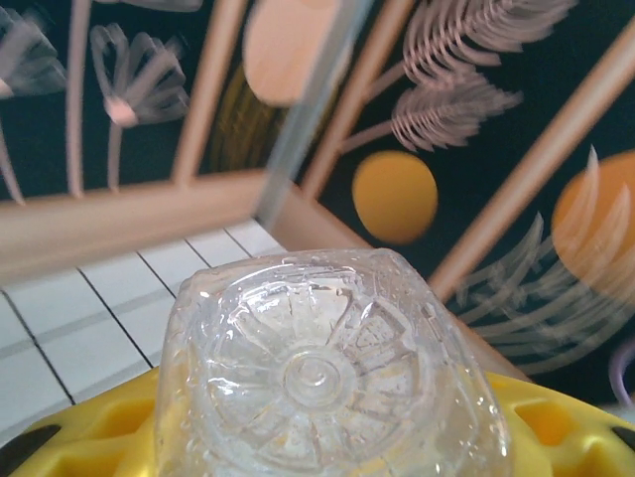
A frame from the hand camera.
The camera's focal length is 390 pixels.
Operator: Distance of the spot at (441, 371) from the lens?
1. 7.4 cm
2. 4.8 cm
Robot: 1.
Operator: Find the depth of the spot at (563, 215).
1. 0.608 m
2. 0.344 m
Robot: 1.
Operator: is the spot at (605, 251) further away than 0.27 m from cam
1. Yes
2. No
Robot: 1.
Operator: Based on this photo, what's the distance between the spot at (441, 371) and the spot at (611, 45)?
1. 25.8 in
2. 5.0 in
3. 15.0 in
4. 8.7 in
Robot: 1.
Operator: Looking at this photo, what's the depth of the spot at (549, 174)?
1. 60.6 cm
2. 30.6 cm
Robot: 1.
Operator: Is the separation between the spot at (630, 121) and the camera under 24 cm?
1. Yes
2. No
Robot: 2.
